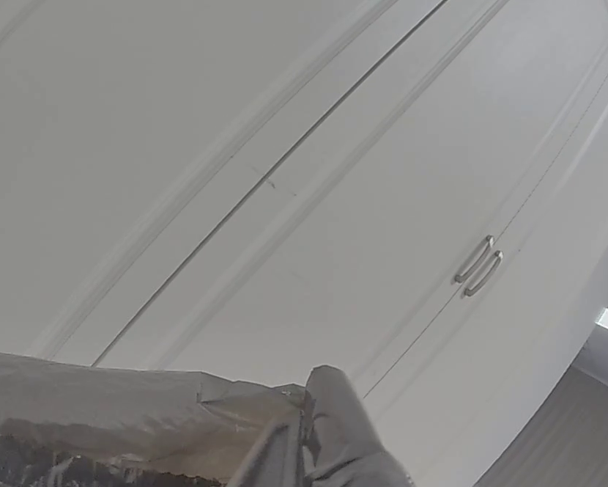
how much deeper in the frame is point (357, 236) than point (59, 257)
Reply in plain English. Taking point (59, 257) as the reference, point (357, 236) is farther away by 14.3 cm.
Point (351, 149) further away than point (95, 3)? yes
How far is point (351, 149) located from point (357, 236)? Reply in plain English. Point (351, 149) and point (357, 236) sit about 12.3 cm from each other.
